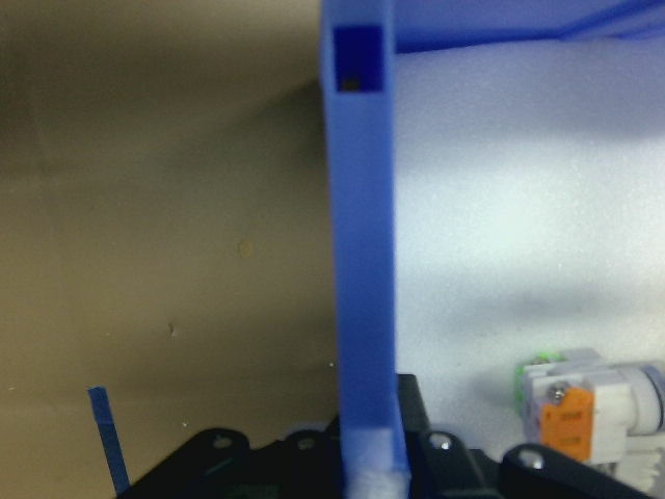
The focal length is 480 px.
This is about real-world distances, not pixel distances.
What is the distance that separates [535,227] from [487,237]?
2.1 centimetres

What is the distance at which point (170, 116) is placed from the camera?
0.227 metres

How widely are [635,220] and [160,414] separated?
0.258 m

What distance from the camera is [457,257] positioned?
0.214m

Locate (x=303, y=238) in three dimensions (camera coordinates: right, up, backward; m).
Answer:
(-0.017, 0.006, -0.240)

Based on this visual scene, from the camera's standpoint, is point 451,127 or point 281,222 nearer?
point 451,127

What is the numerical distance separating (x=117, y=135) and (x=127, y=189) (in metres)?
0.026

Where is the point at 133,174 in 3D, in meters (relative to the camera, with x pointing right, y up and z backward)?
(-0.099, 0.037, -0.234)

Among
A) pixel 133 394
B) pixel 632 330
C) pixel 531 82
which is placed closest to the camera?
pixel 531 82

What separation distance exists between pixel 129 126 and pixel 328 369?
0.157 metres

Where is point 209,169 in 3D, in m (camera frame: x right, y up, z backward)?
(-0.062, 0.039, -0.233)

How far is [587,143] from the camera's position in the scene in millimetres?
203

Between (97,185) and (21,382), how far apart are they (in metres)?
0.120

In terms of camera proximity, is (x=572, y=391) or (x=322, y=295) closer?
(x=572, y=391)

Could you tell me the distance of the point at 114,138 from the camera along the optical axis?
0.230 m

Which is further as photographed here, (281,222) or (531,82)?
(281,222)

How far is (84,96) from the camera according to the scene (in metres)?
0.225

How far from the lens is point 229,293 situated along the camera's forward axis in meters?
0.249

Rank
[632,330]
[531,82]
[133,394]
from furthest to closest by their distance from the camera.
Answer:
[133,394]
[632,330]
[531,82]

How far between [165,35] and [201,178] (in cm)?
6.5

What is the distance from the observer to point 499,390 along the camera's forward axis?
0.751 ft

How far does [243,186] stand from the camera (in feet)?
0.769

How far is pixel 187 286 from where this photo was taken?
24.8cm
